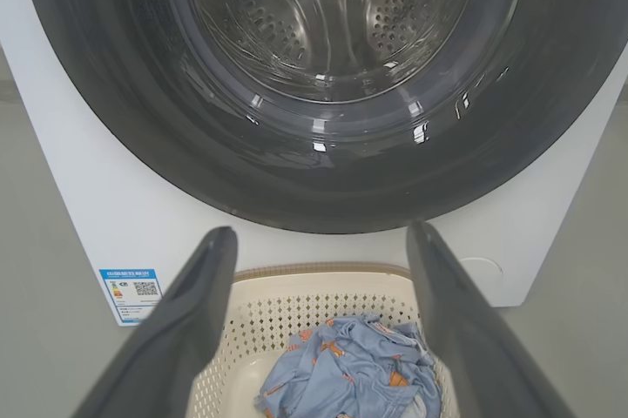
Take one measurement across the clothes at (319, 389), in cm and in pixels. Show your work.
Actual size ≈ 19.9 cm
Edge pixels: (254, 397), (437, 376)
Size in pixels = √((437 - 254)² + (397 - 376)²) = 184 px
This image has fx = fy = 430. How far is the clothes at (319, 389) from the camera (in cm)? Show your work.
Depth = focal length × actual size / size in pixels = 430 × 19.9 / 184 = 46.5 cm
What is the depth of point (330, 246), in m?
0.51
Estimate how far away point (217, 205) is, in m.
0.42
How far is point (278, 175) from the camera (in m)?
0.42
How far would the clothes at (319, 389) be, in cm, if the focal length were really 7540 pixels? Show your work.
Depth = focal length × actual size / size in pixels = 7540 × 19.9 / 184 = 815.5 cm
